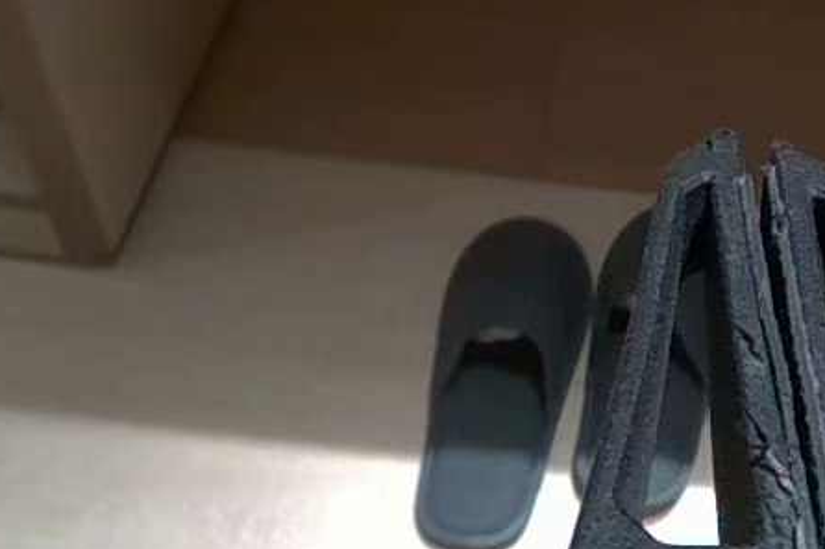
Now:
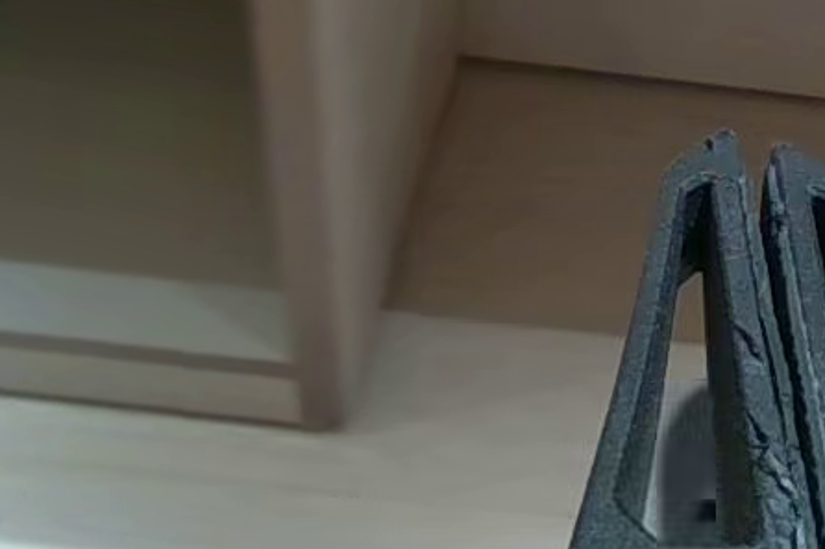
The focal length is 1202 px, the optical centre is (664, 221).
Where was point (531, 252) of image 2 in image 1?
[344, 79]
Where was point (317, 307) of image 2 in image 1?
[52, 140]
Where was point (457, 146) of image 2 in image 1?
out of view
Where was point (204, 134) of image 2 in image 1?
out of view
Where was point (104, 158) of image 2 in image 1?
out of view
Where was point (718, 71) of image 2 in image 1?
out of view
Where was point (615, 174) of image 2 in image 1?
out of view
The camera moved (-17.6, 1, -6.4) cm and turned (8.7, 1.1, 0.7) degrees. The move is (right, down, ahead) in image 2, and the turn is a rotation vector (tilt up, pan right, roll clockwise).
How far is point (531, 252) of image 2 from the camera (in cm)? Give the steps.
Match in image 1: (344, 79)
Lens distortion: small
With the camera's turn undone = (344, 79) rotated by (-8.7, -1.1, -0.7) degrees = (321, 266)
Disparity in x = 321 − 531 = -210 px
Pixels from centre = 321 − 664 = -343 px
Depth = (focal length × move right − pixels from centre × move ahead) ÷ disparity = (1202 × (-17.6) − (-343) × (-6.4)) ÷ (-210) = (-21155.2 − 2195.2) ÷ (-210) = -23350.4 ÷ (-210) = 111.2 cm
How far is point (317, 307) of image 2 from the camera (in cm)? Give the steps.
Match in image 1: (52, 140)
Lens distortion: small
With the camera's turn undone = (52, 140) rotated by (-8.7, -1.1, -0.7) degrees = (22, 331)
Disparity in x = 22 − 317 = -295 px
Pixels from centre = 22 − 664 = -642 px
Depth = (focal length × move right − pixels from centre × move ahead) ÷ disparity = (1202 × (-17.6) − (-642) × (-6.4)) ÷ (-295) = (-21155.2 − 4108.8) ÷ (-295) = -25264 ÷ (-295) = 85.6 cm
